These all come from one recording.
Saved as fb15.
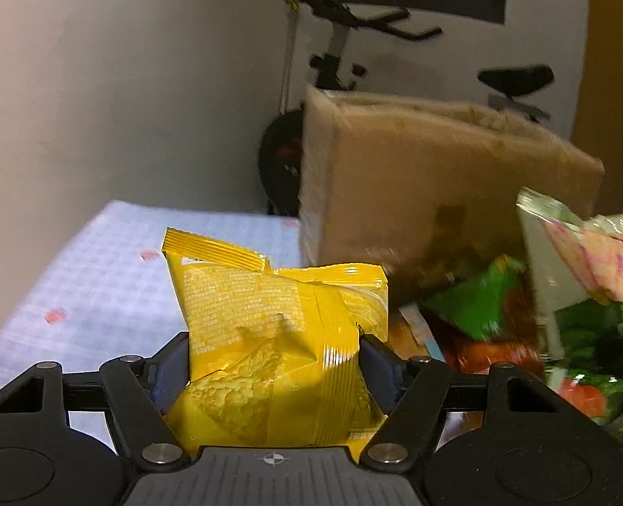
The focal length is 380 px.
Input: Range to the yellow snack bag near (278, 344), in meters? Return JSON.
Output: {"estimate_m": 0.126}
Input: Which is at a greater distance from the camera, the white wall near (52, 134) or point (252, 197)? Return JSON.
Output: {"estimate": "point (252, 197)"}
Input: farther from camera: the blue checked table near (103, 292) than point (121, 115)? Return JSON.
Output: {"estimate": false}
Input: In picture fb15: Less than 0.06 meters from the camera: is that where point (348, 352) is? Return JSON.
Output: {"estimate": false}
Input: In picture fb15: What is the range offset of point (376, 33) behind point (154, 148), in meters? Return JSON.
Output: {"estimate_m": 0.179}
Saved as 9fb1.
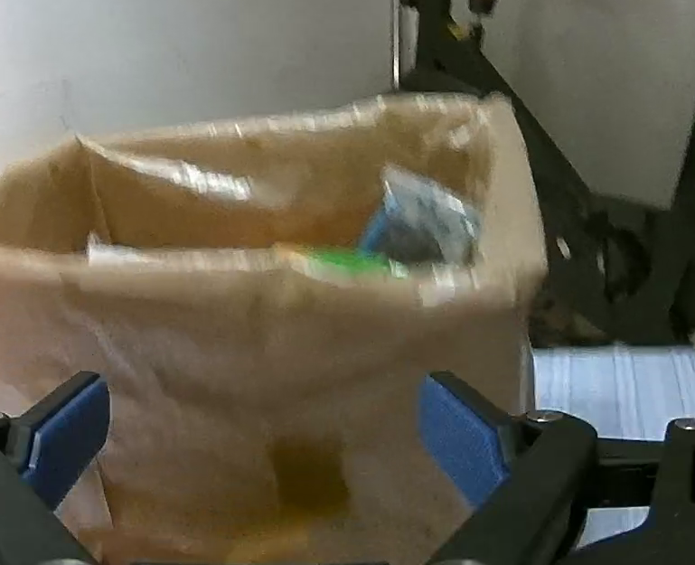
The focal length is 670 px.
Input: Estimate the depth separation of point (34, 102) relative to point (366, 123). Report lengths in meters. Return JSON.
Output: {"estimate_m": 0.759}
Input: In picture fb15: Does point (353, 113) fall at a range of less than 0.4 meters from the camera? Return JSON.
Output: {"estimate": true}
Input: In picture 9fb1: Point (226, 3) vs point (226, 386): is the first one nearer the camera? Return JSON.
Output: {"estimate": false}
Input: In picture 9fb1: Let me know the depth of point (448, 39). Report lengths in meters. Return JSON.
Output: {"estimate_m": 1.234}
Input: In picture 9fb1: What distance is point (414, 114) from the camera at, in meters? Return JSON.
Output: {"estimate_m": 0.393}
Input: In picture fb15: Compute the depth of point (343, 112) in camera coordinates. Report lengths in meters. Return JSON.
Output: {"estimate_m": 0.275}
